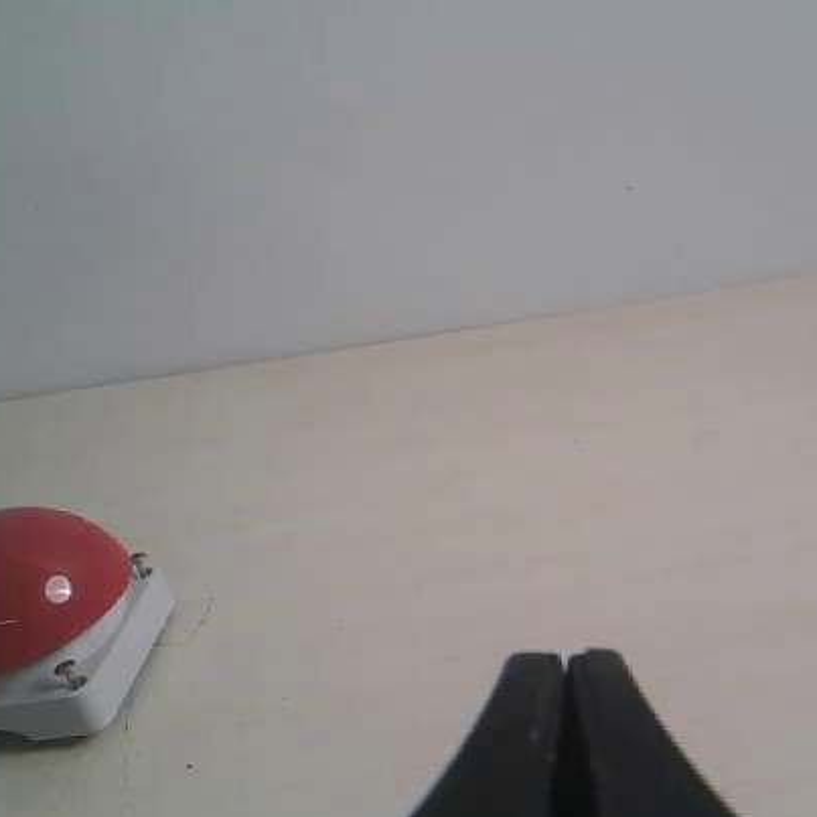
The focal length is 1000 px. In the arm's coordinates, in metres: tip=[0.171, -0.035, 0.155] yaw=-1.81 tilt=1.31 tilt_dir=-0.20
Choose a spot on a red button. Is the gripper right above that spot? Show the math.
Red button: at (11, 588)
Where the gripper would land: below the image
Gap right in the image ~ -0.223 m
Gap up in the image ~ 0.200 m
Image right, in the arm's axes = (cos(yaw), sin(yaw)) = (cos(-1.81), sin(-1.81)) = (-0.237, -0.972)
Image up, in the arm's axes = (-sin(yaw), cos(yaw)) = (0.972, -0.237)
Move = gap right * image right + gap up * image up = -0.223 * (-0.237, -0.972) + 0.200 * (0.972, -0.237) = (0.247, 0.169) m
Target = tip + move = (0.171, -0.035) + (0.247, 0.169) = (0.418, 0.134) m
Distance to move = sqrt(0.247**2 + 0.169**2) = 0.299 m
Lined up (within 0.02 m)? 0.299 >= 0.02, so no
